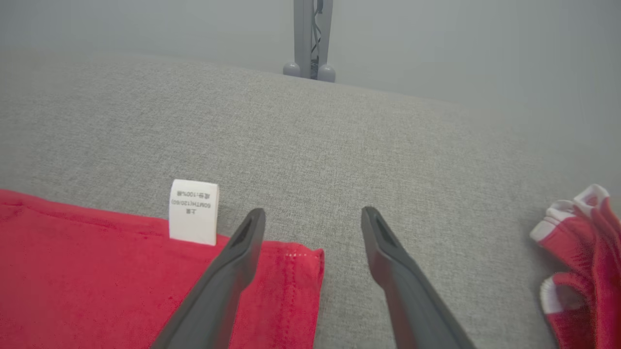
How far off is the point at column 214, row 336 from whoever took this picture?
From the look of it, the point at column 214, row 336 is 2.3 in from the camera.
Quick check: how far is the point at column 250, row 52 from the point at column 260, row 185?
The distance from the point at column 250, row 52 to the point at column 260, row 185 is 18.8 in.
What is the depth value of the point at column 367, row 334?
The camera sees the point at column 367, row 334 at a depth of 4.4 in.
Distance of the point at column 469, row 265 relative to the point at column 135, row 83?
The point at column 135, row 83 and the point at column 469, row 265 sit about 12.6 in from each other.
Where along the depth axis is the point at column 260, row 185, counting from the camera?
Along the camera's viewing axis, the point at column 260, row 185 is 6.3 in out.
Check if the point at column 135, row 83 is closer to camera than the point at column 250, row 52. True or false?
true
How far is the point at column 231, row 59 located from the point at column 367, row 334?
The point at column 231, row 59 and the point at column 367, row 334 are 23.4 in apart.
